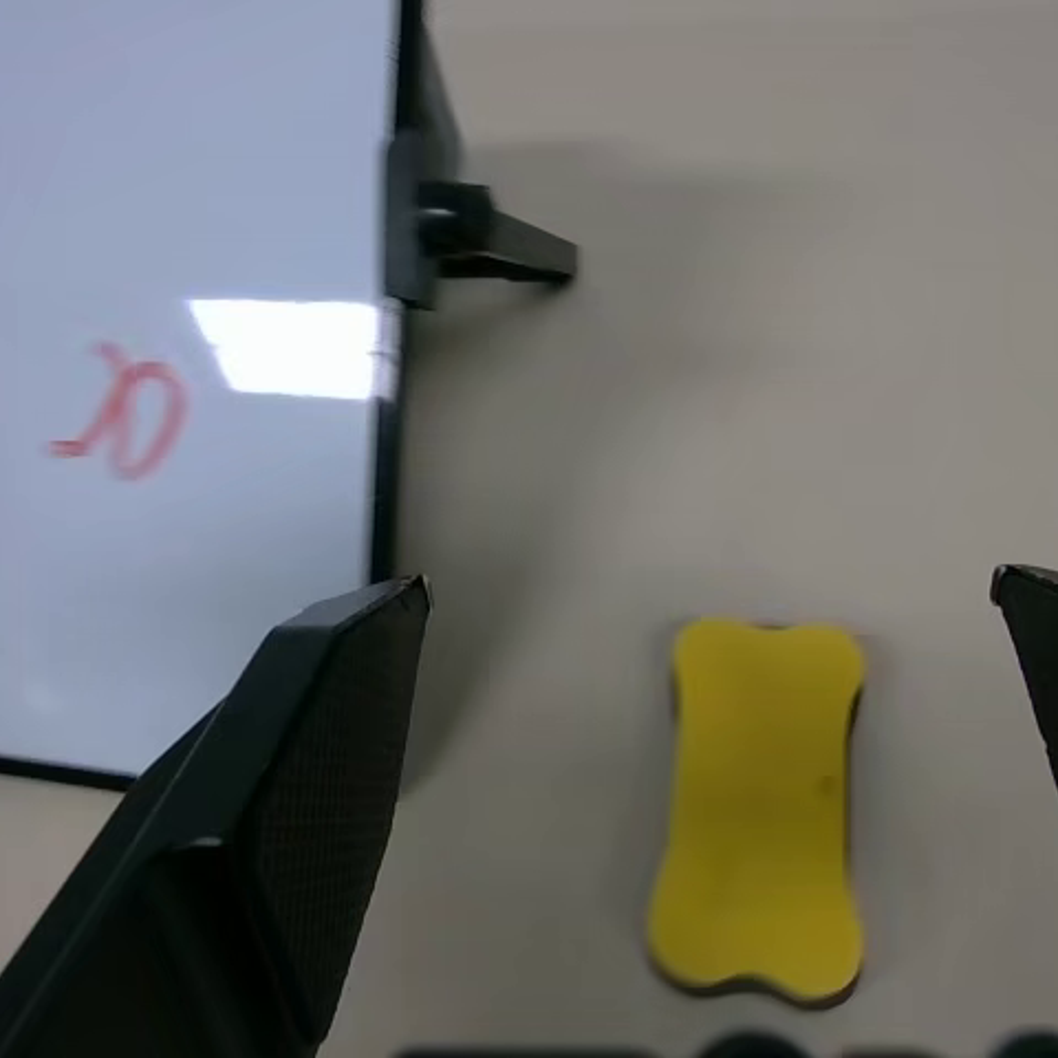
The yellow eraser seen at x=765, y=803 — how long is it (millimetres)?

~71 millimetres

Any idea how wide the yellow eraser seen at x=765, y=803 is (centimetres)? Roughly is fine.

~4 centimetres

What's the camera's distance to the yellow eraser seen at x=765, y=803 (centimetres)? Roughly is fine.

~18 centimetres

